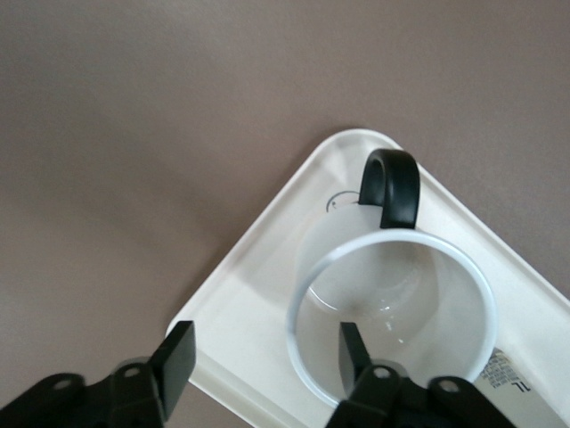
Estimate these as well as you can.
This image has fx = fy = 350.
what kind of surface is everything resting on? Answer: it's a plain, smooth brownish-grey surface.
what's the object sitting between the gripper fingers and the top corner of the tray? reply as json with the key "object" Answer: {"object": "mug"}
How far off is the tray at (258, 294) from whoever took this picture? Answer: 24 cm
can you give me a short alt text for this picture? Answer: robot gripper over a white mug on a tray
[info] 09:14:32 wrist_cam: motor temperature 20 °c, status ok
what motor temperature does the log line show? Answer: 20 °c
